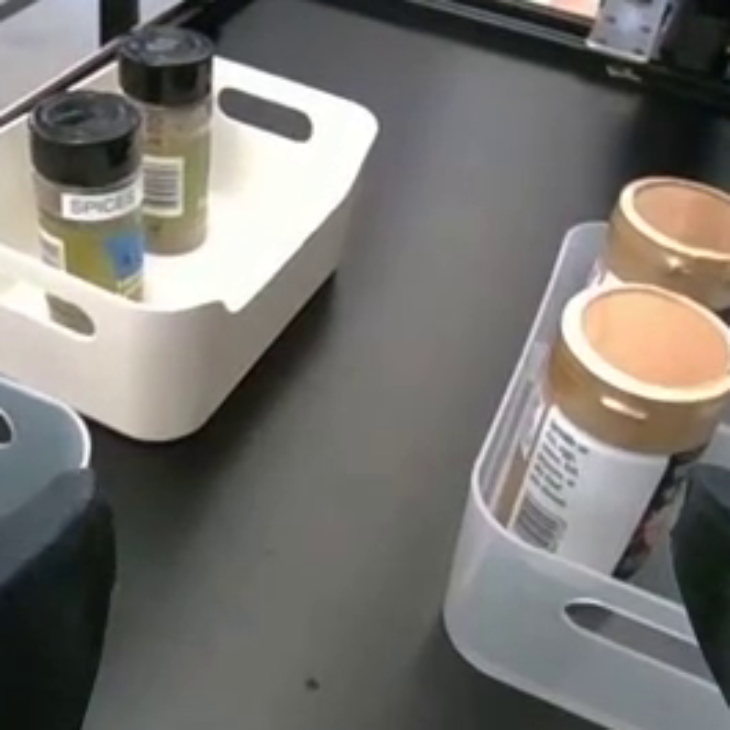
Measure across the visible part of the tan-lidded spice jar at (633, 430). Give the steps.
True size ~ 5.6 cm
Edge pixels: (533, 390), (697, 456)
Apparent size = sqrt((697 - 533)**2 + (456 - 390)**2) = 177 px
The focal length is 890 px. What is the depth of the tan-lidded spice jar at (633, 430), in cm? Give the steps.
Distance = focal length * true size / apparent size = 890 * 5.6 / 177 = 28.2 cm
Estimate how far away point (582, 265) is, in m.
0.40
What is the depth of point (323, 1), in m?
0.79
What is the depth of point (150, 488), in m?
0.37
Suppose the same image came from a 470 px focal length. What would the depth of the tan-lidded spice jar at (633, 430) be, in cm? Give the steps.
Distance = focal length * true size / apparent size = 470 * 5.6 / 177 = 14.9 cm
